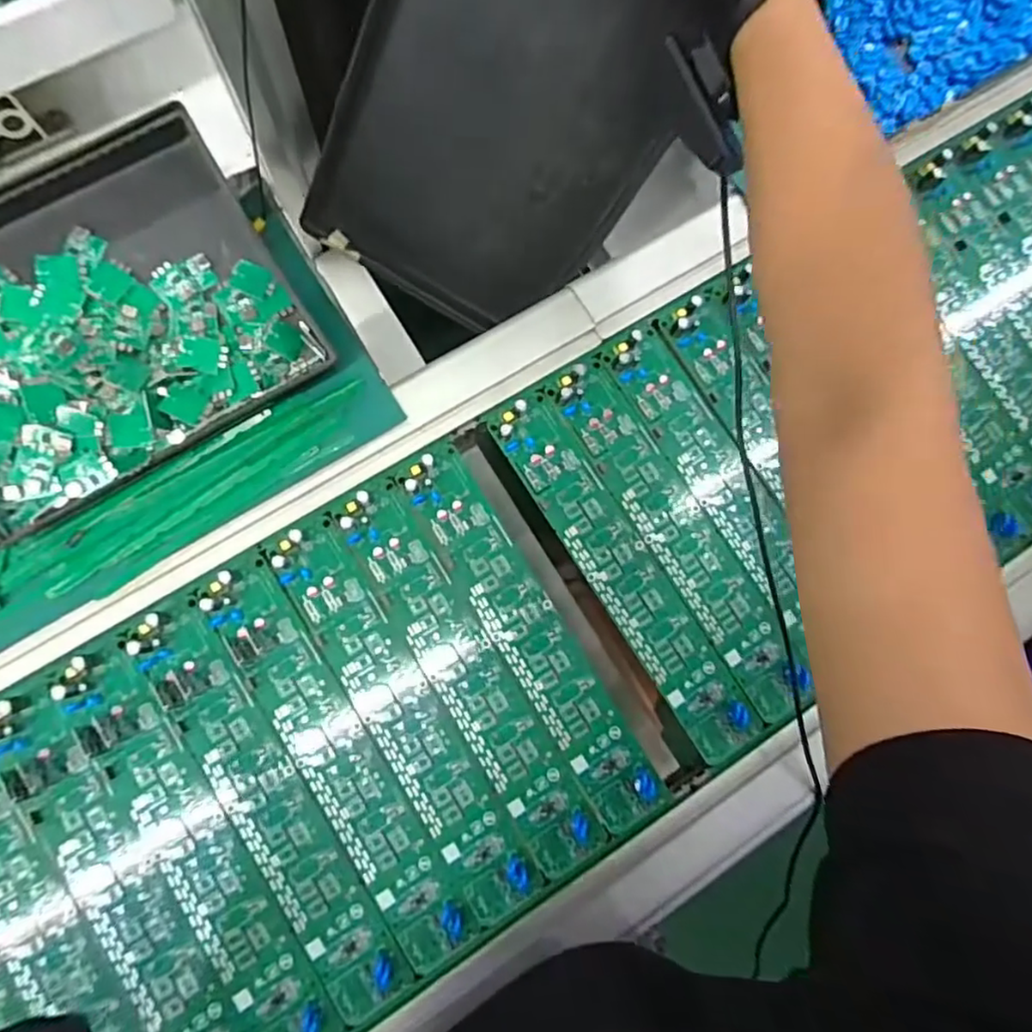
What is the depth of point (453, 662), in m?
0.401
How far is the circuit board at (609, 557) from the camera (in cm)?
42.2
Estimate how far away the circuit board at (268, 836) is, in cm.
38.9
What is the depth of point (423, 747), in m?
0.395
